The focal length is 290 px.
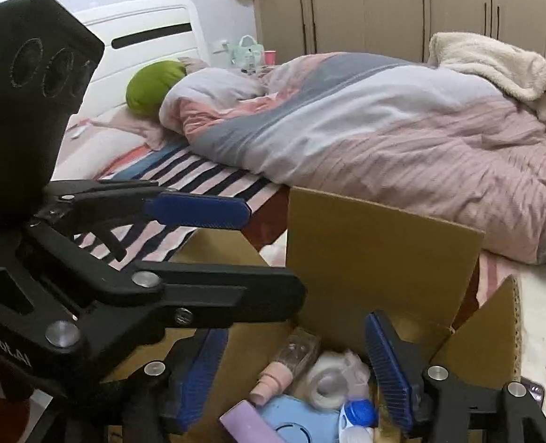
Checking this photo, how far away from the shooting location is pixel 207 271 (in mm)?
80

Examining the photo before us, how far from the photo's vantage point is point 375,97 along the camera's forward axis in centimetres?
44.6

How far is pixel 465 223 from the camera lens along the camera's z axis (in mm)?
326

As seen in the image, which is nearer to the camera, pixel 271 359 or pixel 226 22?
pixel 271 359

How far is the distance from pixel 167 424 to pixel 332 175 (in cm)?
41.8

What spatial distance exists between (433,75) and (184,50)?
4.426ft

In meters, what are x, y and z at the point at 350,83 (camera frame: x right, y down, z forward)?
(0.143, -0.265, 0.493)

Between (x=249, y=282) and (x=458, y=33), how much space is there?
86.2 centimetres

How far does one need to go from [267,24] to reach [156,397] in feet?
7.953

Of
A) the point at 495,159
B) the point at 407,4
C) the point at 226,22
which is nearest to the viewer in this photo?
the point at 495,159

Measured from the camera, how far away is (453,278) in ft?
0.494

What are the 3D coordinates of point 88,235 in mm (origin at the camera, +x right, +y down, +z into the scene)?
(-382, 22, 511)

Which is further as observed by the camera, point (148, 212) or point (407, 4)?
point (407, 4)

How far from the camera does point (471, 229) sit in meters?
0.138

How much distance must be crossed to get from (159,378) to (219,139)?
61.7 centimetres

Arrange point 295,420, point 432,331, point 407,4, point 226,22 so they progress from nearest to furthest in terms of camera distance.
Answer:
point 432,331
point 295,420
point 407,4
point 226,22

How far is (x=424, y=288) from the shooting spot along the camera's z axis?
164mm

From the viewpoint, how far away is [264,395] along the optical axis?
19.4 cm

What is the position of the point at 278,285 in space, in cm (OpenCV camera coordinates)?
(0.1, 1.9, 8.7)

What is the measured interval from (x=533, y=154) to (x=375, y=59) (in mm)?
387

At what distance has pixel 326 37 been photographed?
1.753 m

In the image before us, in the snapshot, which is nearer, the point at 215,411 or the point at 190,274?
the point at 190,274

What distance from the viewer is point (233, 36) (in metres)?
1.765
